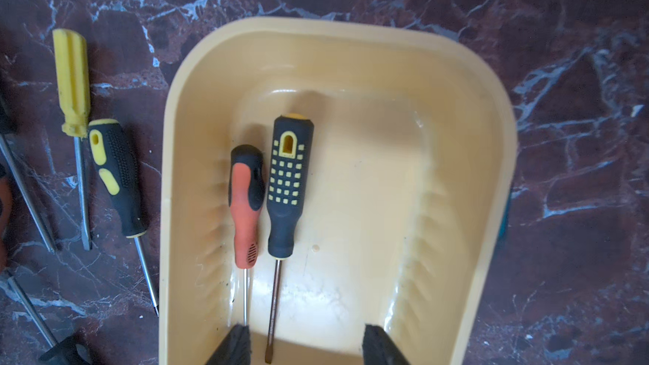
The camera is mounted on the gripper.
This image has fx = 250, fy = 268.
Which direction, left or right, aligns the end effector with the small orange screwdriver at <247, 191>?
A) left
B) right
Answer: A)
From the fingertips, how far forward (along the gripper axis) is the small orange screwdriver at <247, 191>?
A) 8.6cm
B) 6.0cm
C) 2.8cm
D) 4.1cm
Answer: A)
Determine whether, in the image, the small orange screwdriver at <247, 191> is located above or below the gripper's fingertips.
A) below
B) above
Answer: B)
